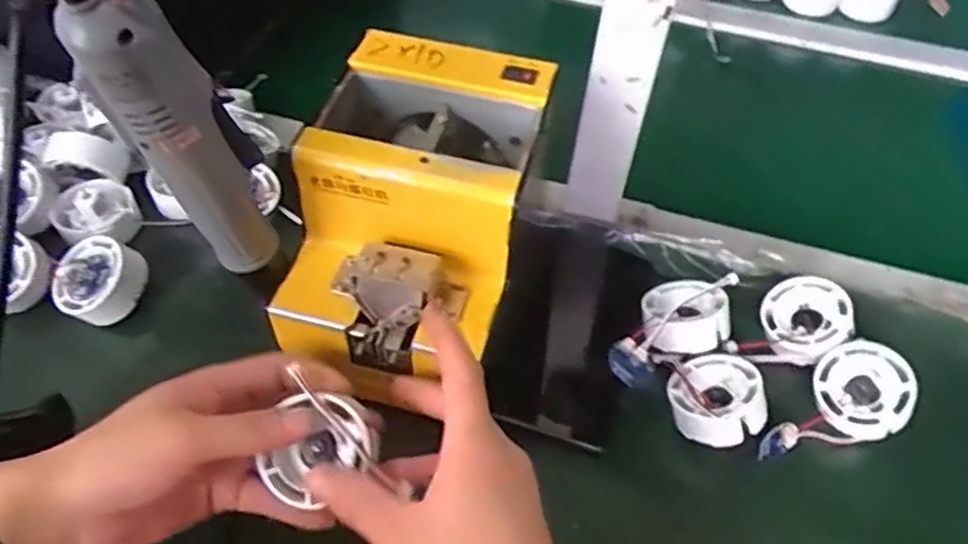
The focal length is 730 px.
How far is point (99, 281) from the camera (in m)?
0.477
